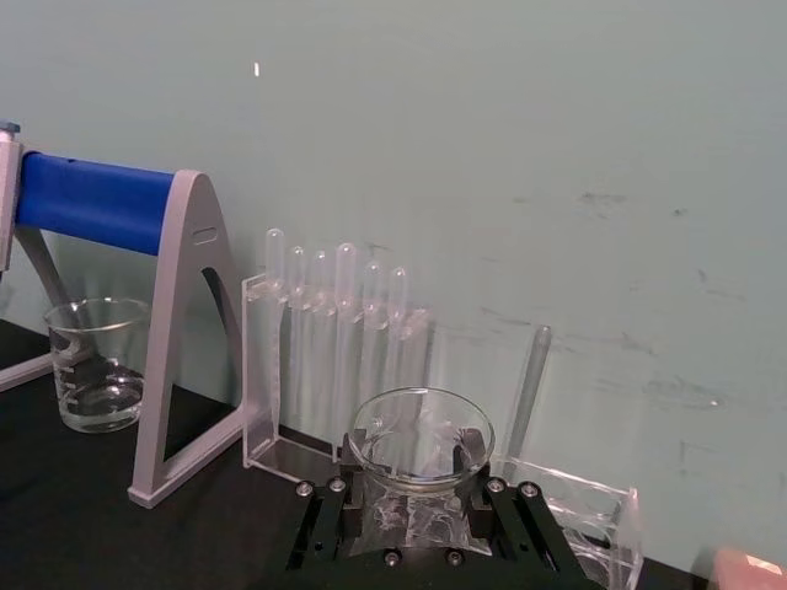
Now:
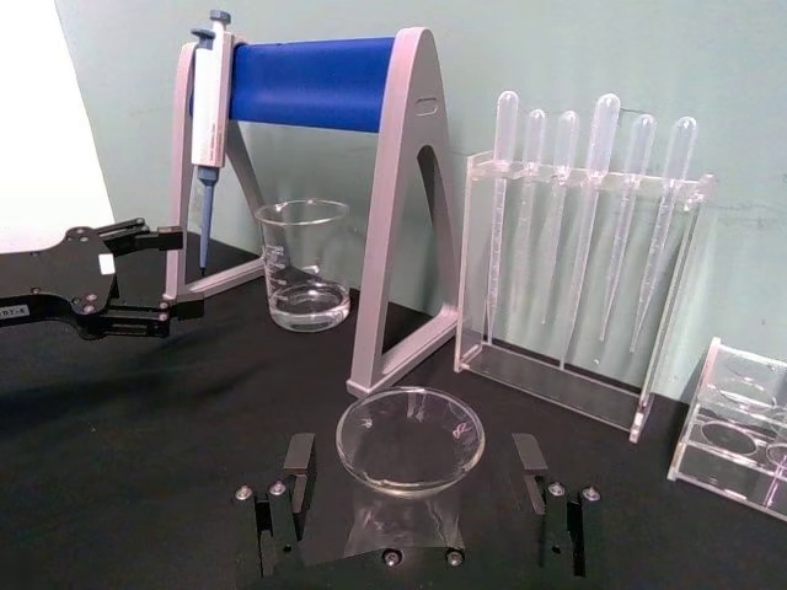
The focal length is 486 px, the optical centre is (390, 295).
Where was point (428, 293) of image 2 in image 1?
[231, 386]
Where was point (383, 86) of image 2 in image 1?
[162, 216]
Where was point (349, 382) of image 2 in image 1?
[131, 490]
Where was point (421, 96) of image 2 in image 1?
[198, 228]
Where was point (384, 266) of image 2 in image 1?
[162, 379]
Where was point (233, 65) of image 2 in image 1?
[21, 173]
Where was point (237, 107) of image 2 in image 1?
[25, 213]
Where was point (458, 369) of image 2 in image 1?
[246, 465]
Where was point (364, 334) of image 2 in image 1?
[145, 443]
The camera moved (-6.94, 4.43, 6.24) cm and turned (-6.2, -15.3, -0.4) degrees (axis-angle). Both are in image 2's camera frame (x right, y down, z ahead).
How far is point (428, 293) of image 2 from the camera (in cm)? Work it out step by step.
Match in image 1: (231, 386)
Lens distortion: small
With the camera's turn undone = (231, 386) rotated by (6.2, 15.3, 0.4) degrees = (367, 329)
Disparity in x = 367 - 428 = -61 px
Pixels from centre = 367 - 390 = -23 px
Depth = (focal length · move right - pixels from centre · move ahead) / disparity = (486 · (-6.94) - (-23) · 6.24) / (-61) = (-3372.84 - (-143.52)) / (-61) = -3229.32 / (-61) = 52.9 cm
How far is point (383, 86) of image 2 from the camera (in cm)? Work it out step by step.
Match in image 1: (162, 216)
Lens distortion: small
With the camera's turn undone = (162, 216) rotated by (6.2, 15.3, 0.4) degrees = (303, 168)
Disparity in y = 168 - 86 = 82 px
Pixels from centre = 168 - 295 = -127 px
Depth = (focal length · move down - pixels from centre · move ahead) / disparity = (486 · 4.43 - (-127) · 6.24) / 82 = (2152.98 - (-792.48)) / 82 = 2945.46 / 82 = 35.9 cm
